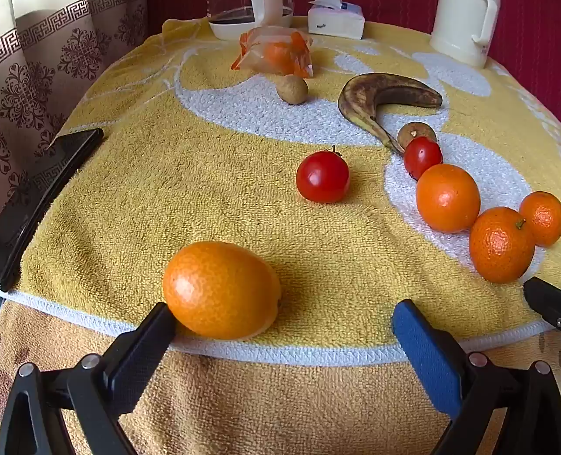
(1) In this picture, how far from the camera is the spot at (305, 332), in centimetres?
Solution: ~10.4 centimetres.
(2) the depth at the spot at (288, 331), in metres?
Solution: ~0.104 metres.
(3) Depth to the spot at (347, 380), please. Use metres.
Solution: ~0.093 metres.
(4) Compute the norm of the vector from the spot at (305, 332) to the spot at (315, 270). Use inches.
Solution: ~1.1 inches.
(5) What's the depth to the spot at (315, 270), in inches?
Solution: ~4.7 inches.
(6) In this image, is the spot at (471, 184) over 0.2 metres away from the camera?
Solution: Nope.
